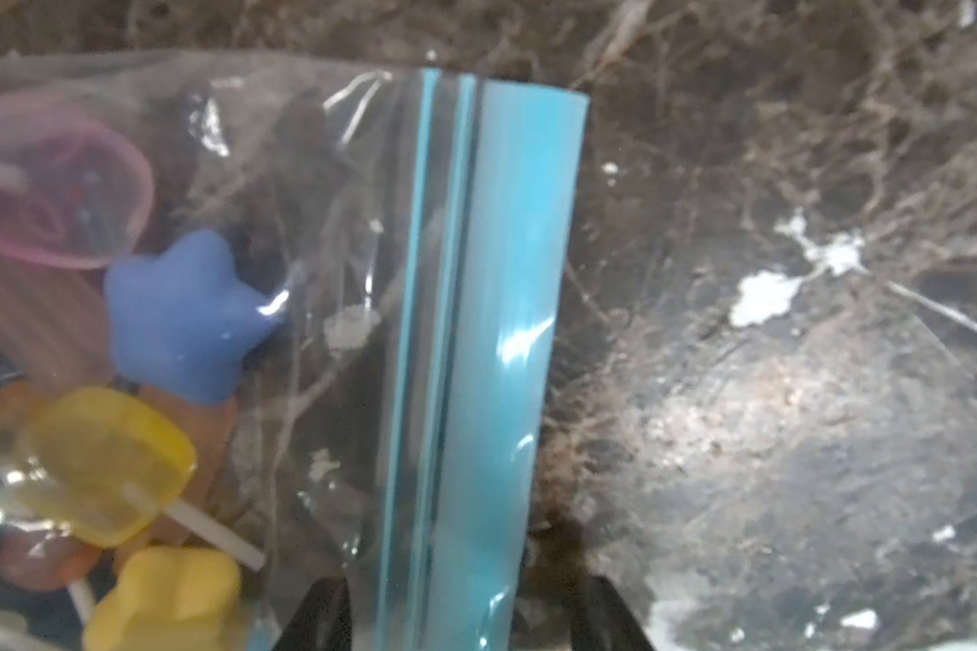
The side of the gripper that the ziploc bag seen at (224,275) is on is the left.
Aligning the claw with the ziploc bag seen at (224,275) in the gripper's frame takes 35 mm left and 51 mm up.
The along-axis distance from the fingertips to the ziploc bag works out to 15 mm.
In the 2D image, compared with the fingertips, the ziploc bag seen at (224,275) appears higher.
